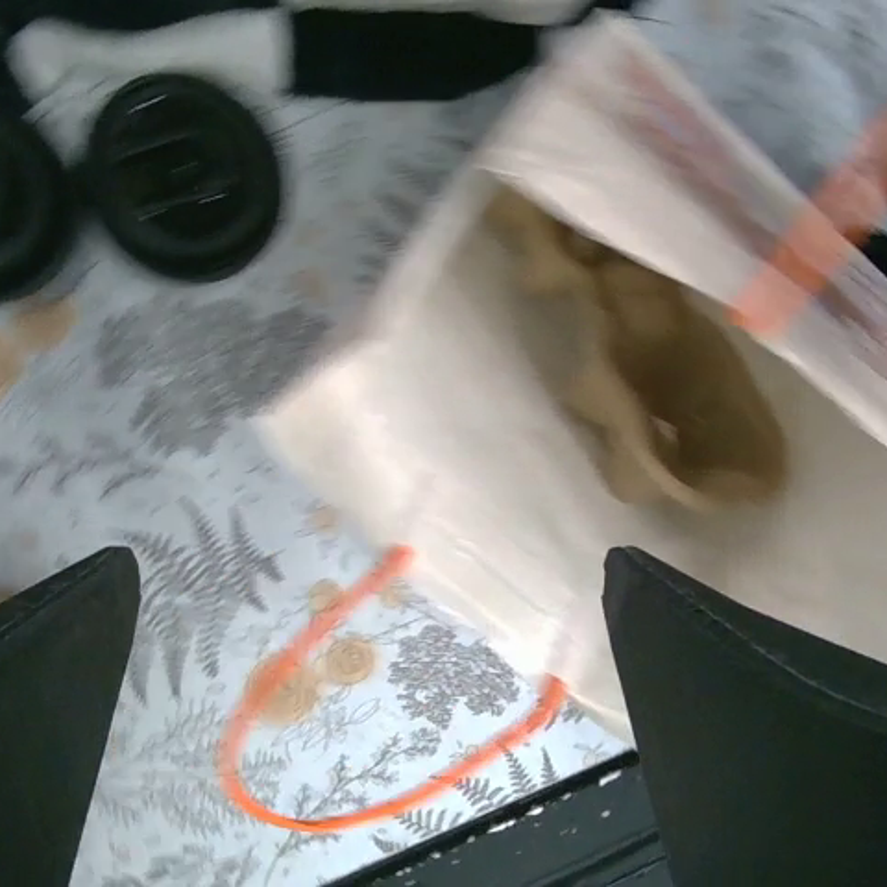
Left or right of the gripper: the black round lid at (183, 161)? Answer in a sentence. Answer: To line up with the black round lid at (183, 161), the gripper must shift left.
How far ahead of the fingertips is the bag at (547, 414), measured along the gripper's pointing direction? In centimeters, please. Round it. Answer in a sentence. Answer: The fingertips would draw level with the bag at (547, 414) after a forward move of 16 cm.
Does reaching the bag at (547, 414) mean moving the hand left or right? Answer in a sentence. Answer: The lateral correction needed for the bag at (547, 414) is to the right.
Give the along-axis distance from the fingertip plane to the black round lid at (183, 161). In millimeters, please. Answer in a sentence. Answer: For the fingertips to be even with the black round lid at (183, 161), the arm must advance 224 mm.
